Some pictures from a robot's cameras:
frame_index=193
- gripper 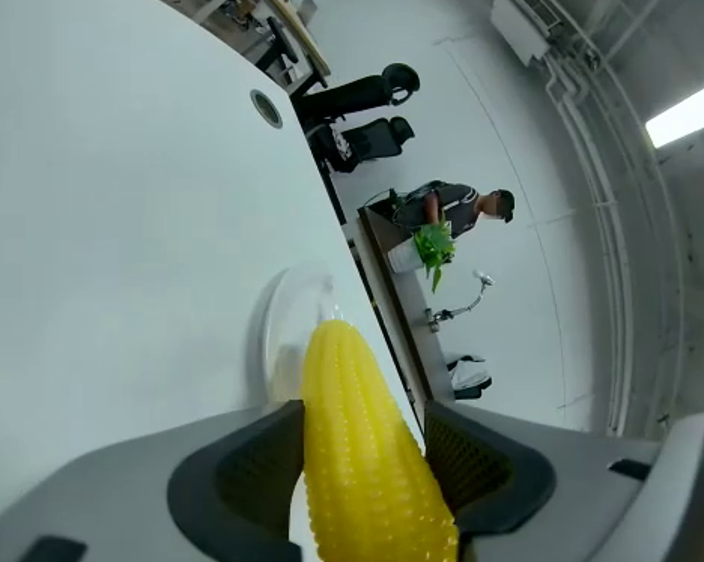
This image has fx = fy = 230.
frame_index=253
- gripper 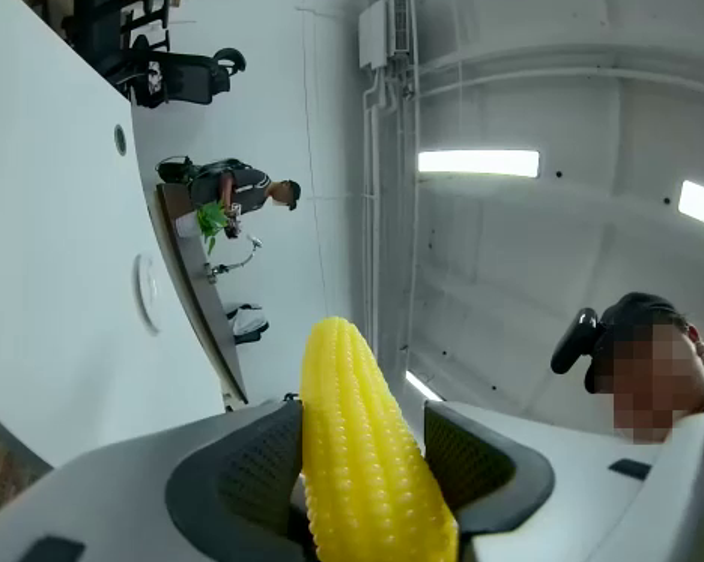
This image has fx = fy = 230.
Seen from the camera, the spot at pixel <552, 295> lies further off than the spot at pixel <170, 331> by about 1.6m.
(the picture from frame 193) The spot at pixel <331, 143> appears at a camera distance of 2.0m.
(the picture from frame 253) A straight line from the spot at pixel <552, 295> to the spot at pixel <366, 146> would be 2.9m long.
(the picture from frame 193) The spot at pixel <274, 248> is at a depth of 0.2m.
